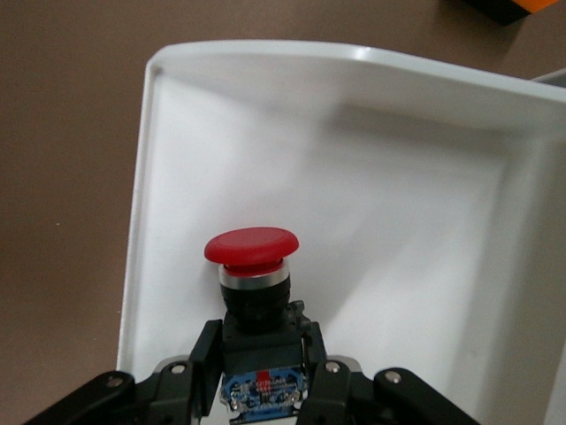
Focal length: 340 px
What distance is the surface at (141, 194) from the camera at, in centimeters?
15.1cm
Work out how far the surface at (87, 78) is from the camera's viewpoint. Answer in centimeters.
28.3cm
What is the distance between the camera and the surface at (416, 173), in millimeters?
164mm
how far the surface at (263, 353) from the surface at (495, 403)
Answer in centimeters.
13.6cm
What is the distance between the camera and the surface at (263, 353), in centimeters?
13.1cm
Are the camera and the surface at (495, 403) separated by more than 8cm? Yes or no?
Yes
